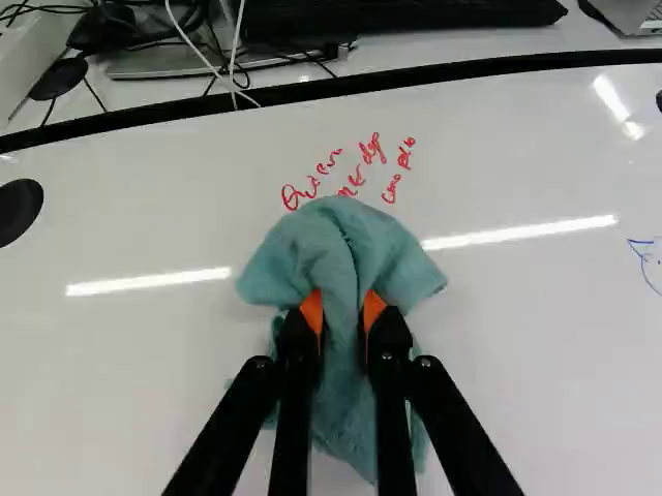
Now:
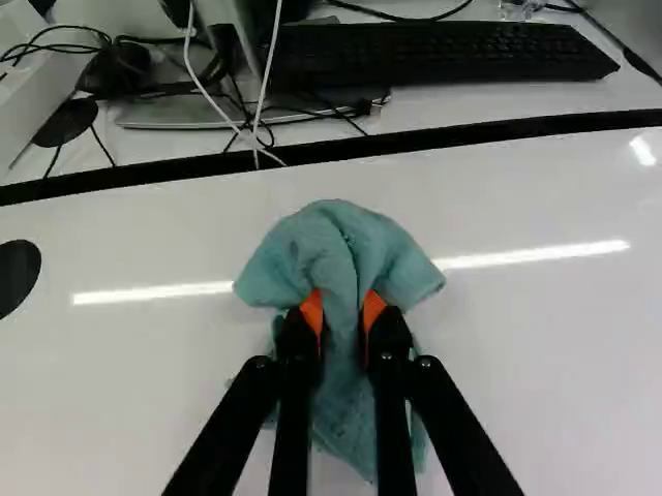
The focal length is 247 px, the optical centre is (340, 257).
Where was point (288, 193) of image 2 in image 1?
[264, 128]
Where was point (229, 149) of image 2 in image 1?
[208, 92]
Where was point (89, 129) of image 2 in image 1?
[82, 82]
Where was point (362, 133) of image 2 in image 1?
[331, 75]
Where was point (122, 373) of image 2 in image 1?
[123, 274]
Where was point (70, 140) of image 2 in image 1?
[64, 93]
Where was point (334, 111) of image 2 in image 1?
[305, 55]
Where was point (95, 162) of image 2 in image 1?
[88, 110]
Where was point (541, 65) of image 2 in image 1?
[495, 10]
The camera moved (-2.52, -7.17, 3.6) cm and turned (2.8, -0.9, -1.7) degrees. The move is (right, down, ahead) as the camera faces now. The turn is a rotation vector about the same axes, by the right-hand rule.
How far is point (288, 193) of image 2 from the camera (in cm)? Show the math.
Same point in image 1: (264, 128)
Lens distortion: small
With the camera's turn undone = (264, 128) rotated by (-2.8, 0.9, 1.7) degrees = (274, 141)
Parallax in y = 141 - 193 = -52 px
Pixels from centre = 141 - 257 = -116 px
Depth = (focal length · move down - pixels from centre · move ahead) / parallax = (247 · (-7.17) - (-116) · 3.6) / (-52) = (-1770.99 - (-417.6)) / (-52) = -1353.39 / (-52) = 26.0 cm
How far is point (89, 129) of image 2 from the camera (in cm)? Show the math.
Same point in image 1: (82, 82)
Lens distortion: too large to triangulate
Estimated depth ≈ 30.0 cm
